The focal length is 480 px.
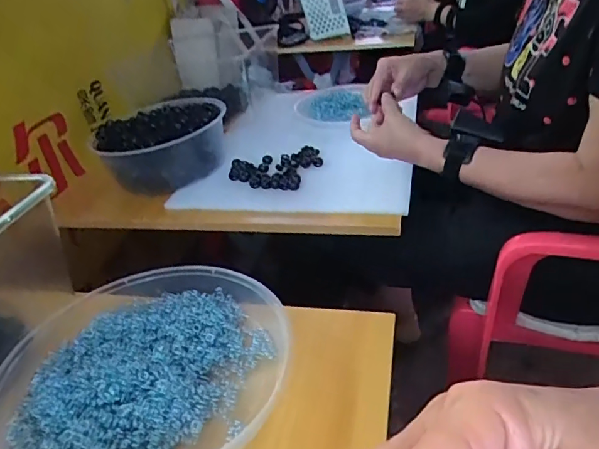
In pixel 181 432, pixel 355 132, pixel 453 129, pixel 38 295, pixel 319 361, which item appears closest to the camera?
pixel 181 432

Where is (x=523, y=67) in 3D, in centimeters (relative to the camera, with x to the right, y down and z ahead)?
(27.4, -19.2, 58.9)

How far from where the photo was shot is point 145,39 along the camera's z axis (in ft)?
3.605

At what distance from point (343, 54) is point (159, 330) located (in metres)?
1.207

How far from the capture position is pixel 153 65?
1131mm

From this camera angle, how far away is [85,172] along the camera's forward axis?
2.927ft

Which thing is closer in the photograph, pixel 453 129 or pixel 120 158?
pixel 453 129

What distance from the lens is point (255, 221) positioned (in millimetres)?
693

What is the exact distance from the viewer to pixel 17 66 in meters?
1.129

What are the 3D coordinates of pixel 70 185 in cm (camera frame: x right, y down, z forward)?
(-41.0, -7.0, 86.3)

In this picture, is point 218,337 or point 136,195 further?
point 136,195

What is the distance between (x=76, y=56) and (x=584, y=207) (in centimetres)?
108.9

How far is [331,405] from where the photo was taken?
0.459 metres

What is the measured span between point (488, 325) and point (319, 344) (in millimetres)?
351

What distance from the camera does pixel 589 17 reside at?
18.58 inches

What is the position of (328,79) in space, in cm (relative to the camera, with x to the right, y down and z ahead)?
(9.5, -48.2, 159.8)

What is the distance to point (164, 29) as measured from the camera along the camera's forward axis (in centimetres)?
112.9

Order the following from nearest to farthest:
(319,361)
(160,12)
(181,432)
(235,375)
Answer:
(181,432)
(235,375)
(319,361)
(160,12)

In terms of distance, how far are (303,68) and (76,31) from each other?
657 millimetres

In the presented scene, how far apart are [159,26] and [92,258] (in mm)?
574

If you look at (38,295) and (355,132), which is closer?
(38,295)

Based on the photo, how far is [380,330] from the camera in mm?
453

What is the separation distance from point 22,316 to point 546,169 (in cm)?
58.2
